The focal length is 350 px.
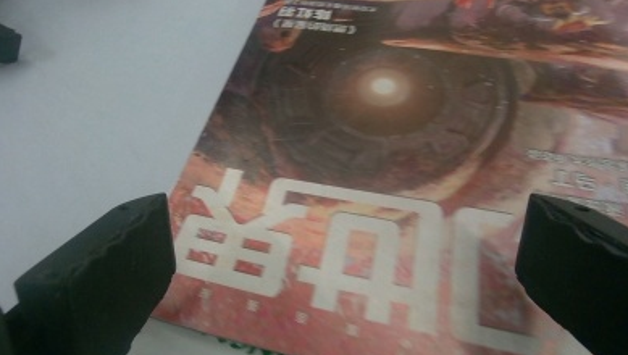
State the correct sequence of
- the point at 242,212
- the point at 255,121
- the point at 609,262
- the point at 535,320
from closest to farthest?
the point at 609,262 → the point at 535,320 → the point at 242,212 → the point at 255,121

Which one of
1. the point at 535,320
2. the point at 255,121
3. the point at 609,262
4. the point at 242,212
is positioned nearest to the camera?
the point at 609,262

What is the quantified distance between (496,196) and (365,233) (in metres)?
0.045

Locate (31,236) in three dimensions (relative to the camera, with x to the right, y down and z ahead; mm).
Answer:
(-117, 24, 142)

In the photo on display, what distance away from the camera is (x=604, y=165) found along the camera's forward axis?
11.7cm

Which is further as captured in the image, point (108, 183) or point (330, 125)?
point (108, 183)

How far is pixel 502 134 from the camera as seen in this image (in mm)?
126

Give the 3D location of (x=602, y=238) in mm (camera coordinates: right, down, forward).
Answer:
(54, 11, 65)

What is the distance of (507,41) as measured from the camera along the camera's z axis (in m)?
0.152

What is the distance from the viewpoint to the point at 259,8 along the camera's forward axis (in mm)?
214

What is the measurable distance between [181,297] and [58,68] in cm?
17.1

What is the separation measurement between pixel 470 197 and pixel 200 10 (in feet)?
0.635

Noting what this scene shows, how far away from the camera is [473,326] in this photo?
0.308ft

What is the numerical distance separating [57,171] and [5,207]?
2.4 centimetres

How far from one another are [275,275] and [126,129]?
0.115m

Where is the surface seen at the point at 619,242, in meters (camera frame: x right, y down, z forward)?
(0.055, 0.012, 0.062)

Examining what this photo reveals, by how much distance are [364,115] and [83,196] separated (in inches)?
4.93

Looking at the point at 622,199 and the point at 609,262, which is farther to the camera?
the point at 622,199

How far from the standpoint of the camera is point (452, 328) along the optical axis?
94 millimetres

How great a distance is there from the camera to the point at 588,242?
6.5 cm

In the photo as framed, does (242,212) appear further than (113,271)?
Yes

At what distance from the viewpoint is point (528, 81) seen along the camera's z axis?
13.9cm

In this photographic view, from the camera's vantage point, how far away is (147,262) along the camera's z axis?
0.241 ft
